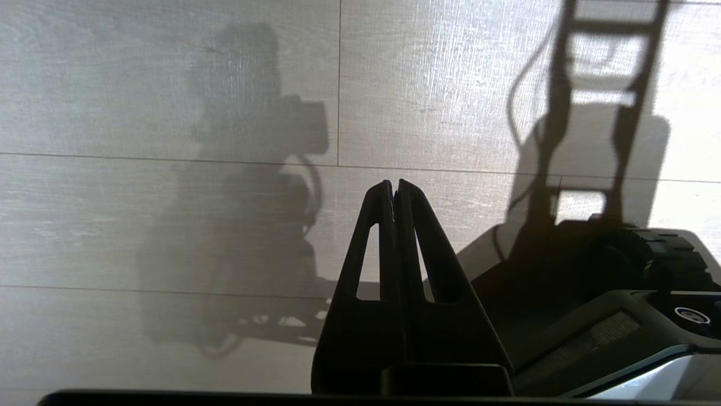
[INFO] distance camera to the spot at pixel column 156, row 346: 56.3 centimetres
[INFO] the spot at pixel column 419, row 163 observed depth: 45.2 centimetres
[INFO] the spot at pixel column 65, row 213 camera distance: 48.9 centimetres
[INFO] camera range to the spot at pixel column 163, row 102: 43.1 centimetres
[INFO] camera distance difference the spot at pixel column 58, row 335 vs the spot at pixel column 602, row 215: 9.0 centimetres
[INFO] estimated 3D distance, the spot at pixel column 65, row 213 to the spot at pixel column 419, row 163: 47.7 centimetres
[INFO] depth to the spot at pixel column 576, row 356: 29.7 centimetres
